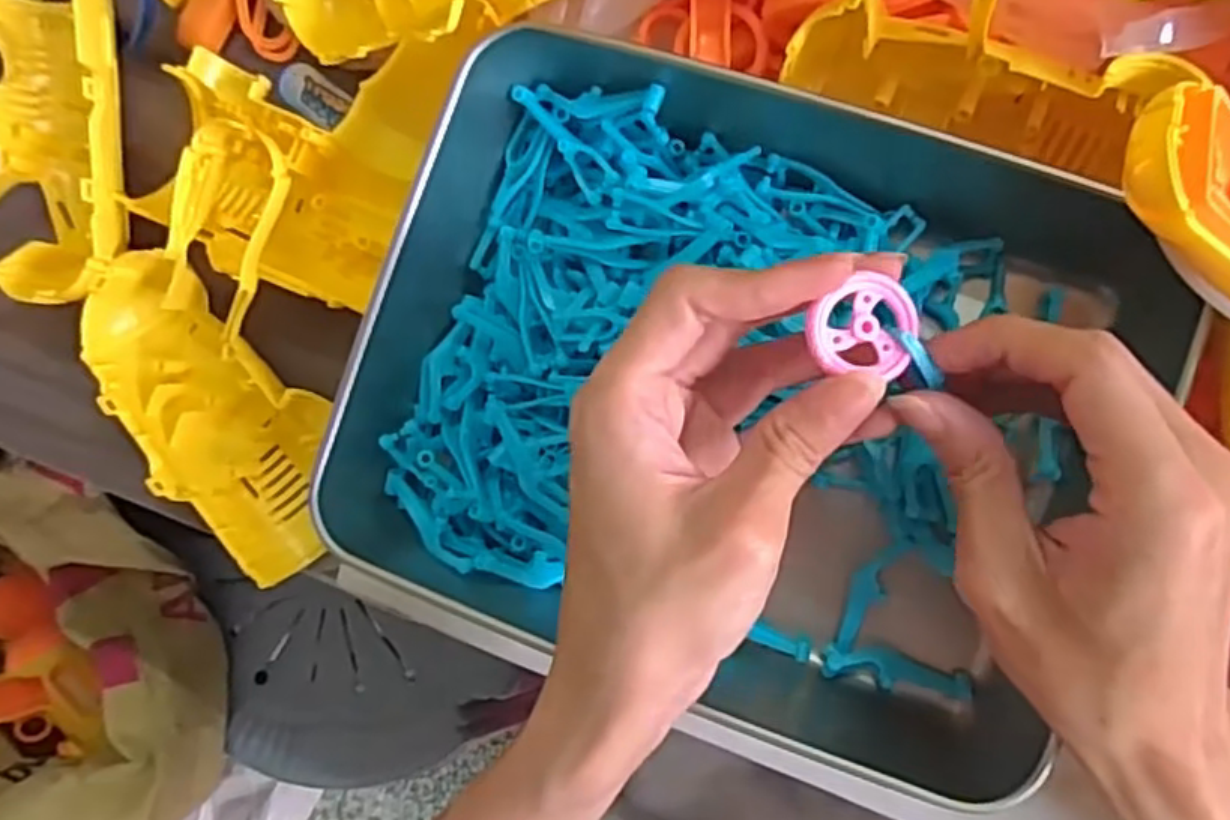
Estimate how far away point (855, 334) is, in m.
0.236
